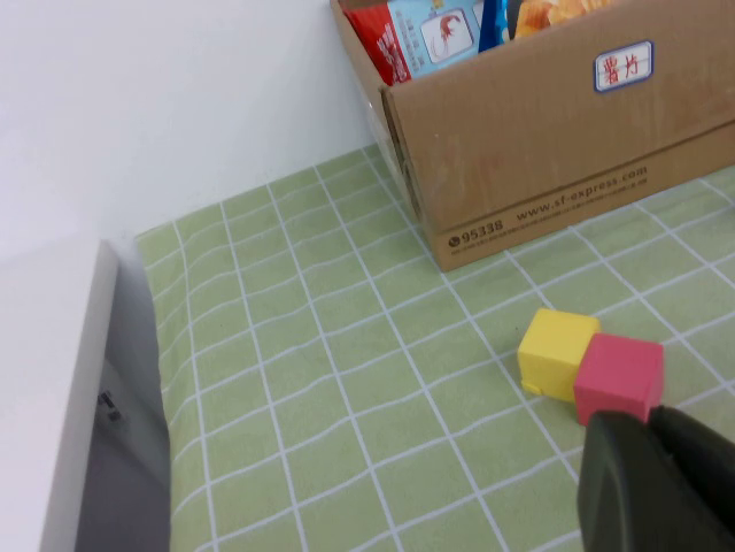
Operator: Looking at this photo, what's the depth of pixel (666, 355)? Measure in inches.
Robot: approximately 15.9 in
Operator: How distant is the red cube at (619, 376) from pixel (47, 242)? Measure in inches.
Robot: approximately 21.5 in
Operator: Which has the larger distance to the camera, pixel (364, 512) or pixel (47, 242)?
Robot: pixel (47, 242)
